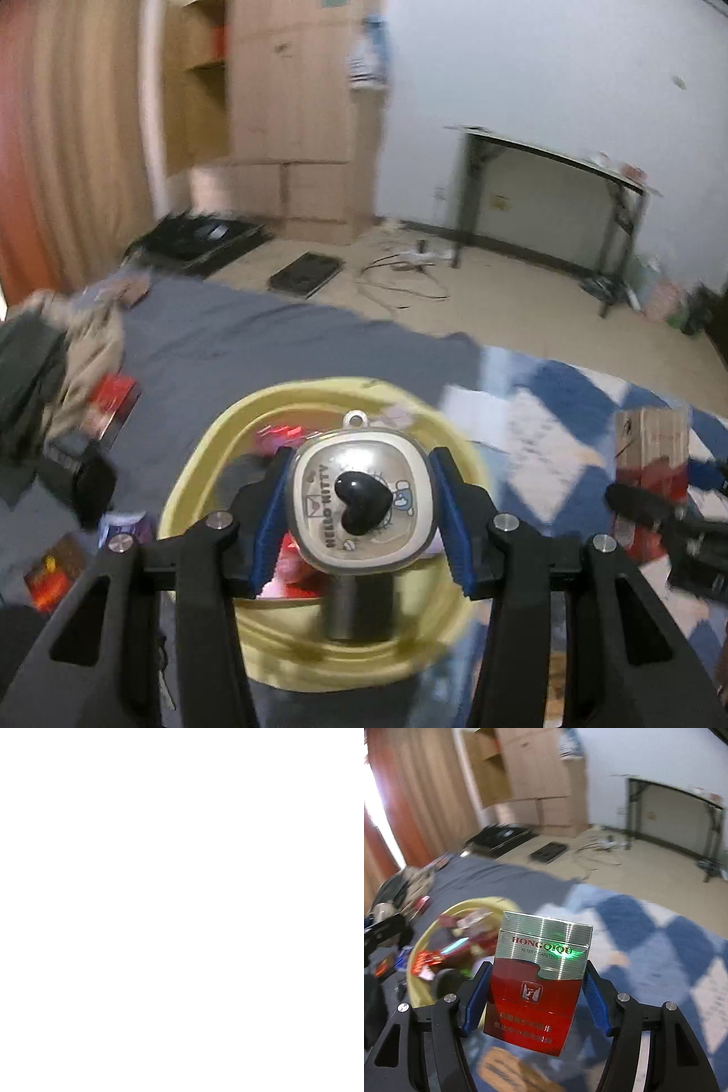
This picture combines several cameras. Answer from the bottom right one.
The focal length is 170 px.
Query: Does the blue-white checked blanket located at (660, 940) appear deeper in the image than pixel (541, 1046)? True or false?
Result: true
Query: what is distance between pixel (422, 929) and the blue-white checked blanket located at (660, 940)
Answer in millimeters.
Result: 520 millimeters
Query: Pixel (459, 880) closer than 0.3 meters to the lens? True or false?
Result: false
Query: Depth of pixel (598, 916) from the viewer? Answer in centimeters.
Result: 29.3 centimeters
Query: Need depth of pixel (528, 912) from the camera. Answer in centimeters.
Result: 33.3 centimeters
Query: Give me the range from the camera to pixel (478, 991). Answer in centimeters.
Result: 7.8 centimeters
